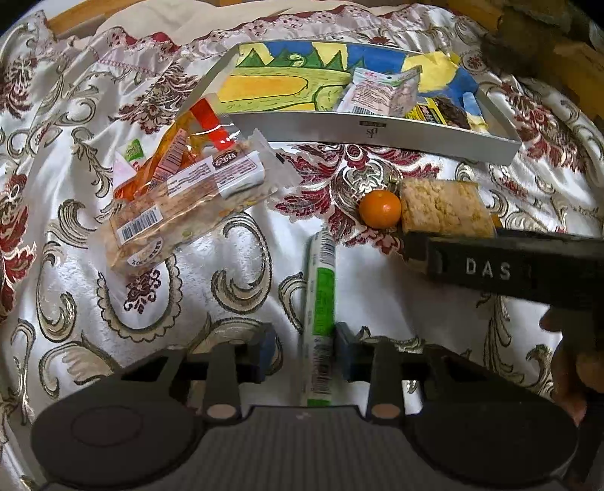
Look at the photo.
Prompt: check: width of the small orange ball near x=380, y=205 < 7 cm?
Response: Yep

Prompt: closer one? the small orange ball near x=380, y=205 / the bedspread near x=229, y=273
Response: The bedspread

